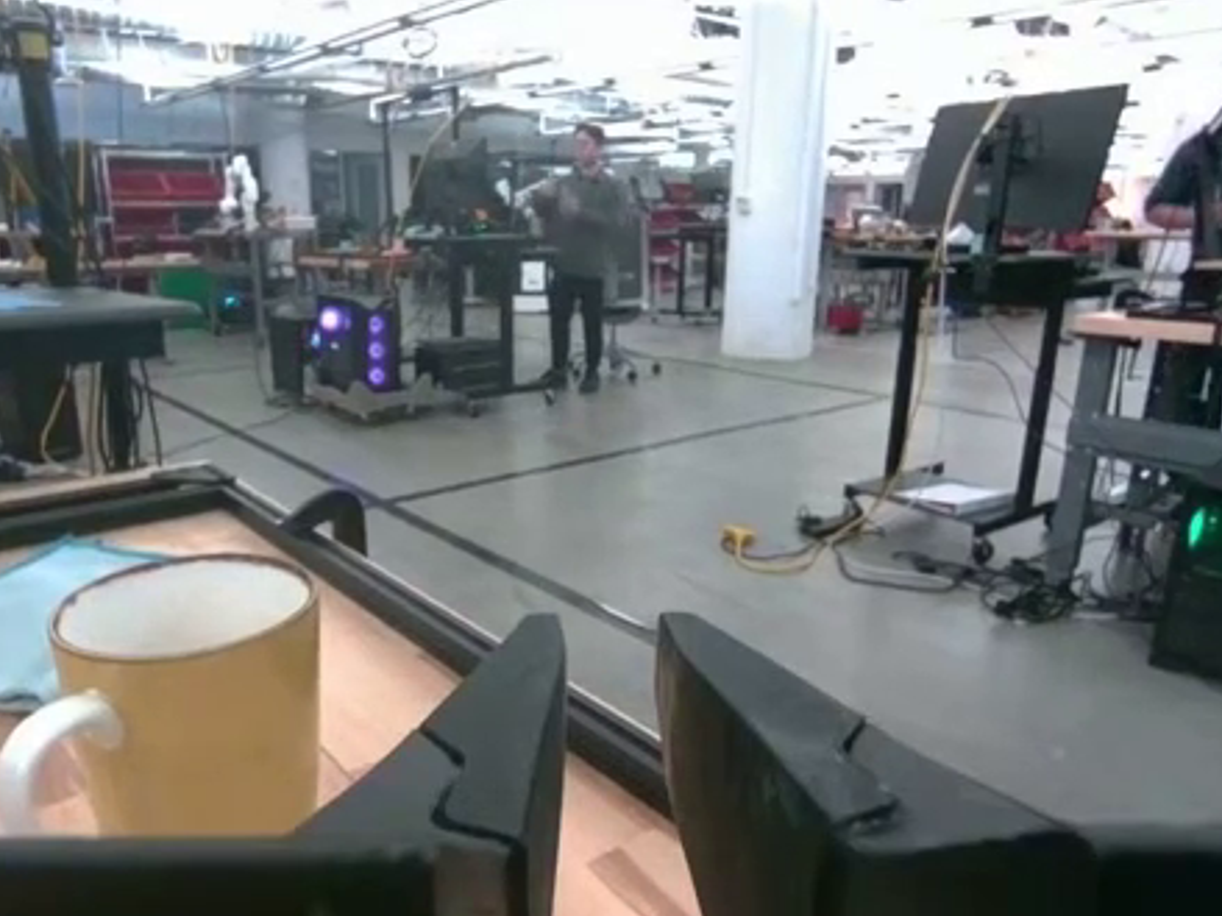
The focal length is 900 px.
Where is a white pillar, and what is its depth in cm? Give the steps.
Position in the image: (786, 37)
Edge pixels: (732, 168), (824, 174)
Size in the image = √((824 - 732)² + (174 - 168)²) = 92 px
Real size ≈ 50.3 cm
Distance from the camera = focal length × real size / size in the image = 900 × 50.3 / 92 = 492.1 cm
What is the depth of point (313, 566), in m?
0.673
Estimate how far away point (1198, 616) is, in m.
2.229
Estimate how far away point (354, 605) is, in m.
0.612
